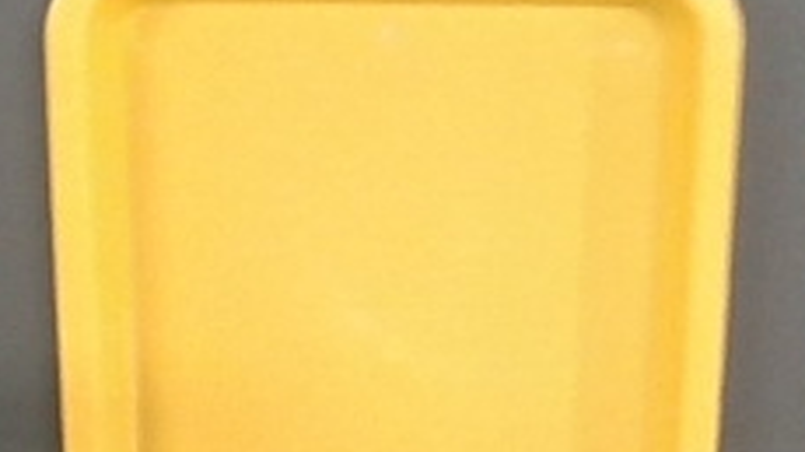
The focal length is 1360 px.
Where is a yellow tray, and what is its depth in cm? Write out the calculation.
Pixel: (103, 331)
Edges: (56, 338), (724, 348)
Size in pixels = √((724 − 56)² + (348 − 338)²) = 668 px
Real size ≈ 27.1 cm
Depth = focal length × real size / size in pixels = 1360 × 27.1 / 668 = 55.2 cm
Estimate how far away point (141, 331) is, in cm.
57.4
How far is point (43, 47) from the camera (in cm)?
55.3
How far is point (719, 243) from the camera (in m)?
0.540
